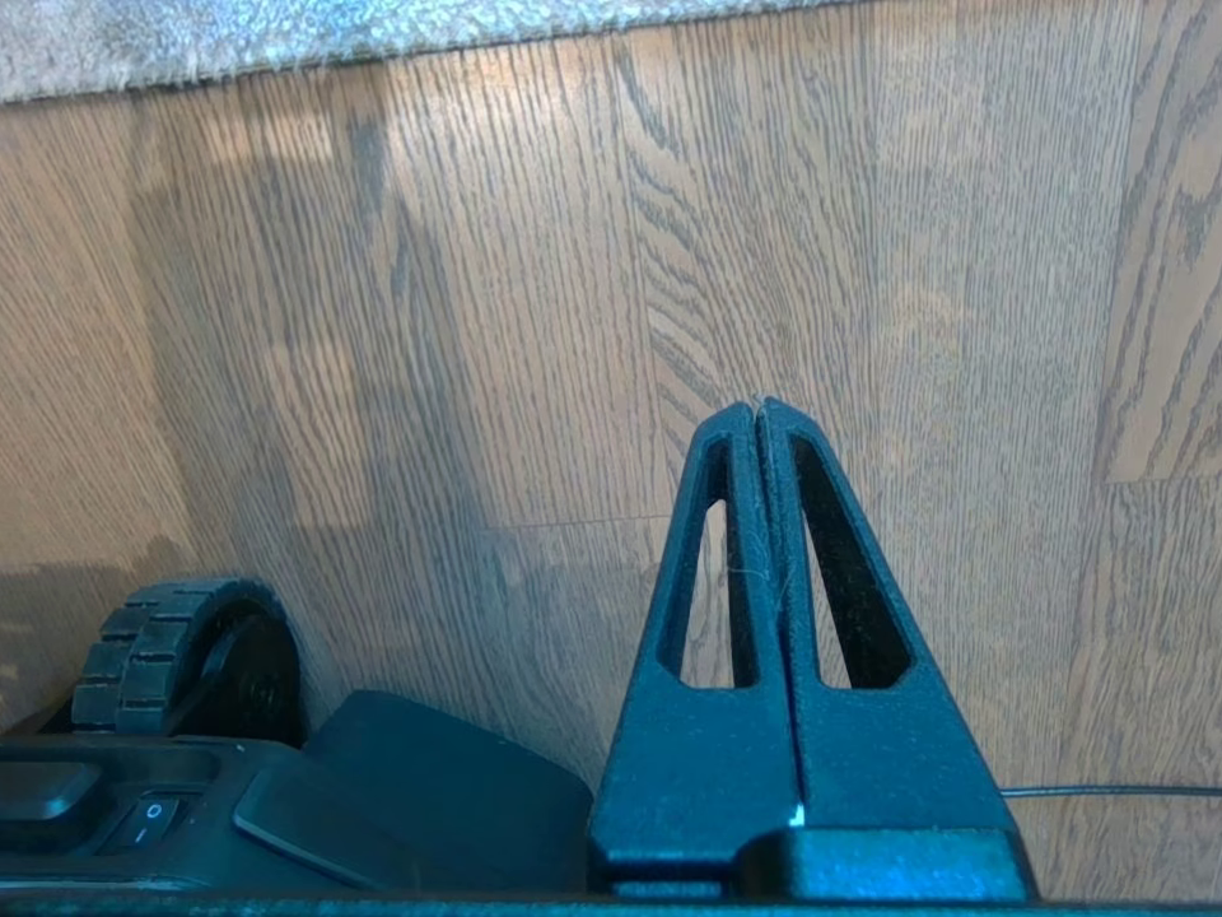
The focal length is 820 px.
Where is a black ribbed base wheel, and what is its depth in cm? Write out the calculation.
Pixel: (192, 673)
Edges: (90, 651), (298, 663)
Size in the image = sqrt((298 - 90)^2 + (663 - 651)^2) = 208 px
Physical size: about 12.2 cm
Distance from the camera = focal length * physical size / size in the image = 820 * 12.2 / 208 = 48.1 cm
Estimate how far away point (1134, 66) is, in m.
0.388
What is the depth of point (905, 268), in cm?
43.3
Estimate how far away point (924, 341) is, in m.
0.448
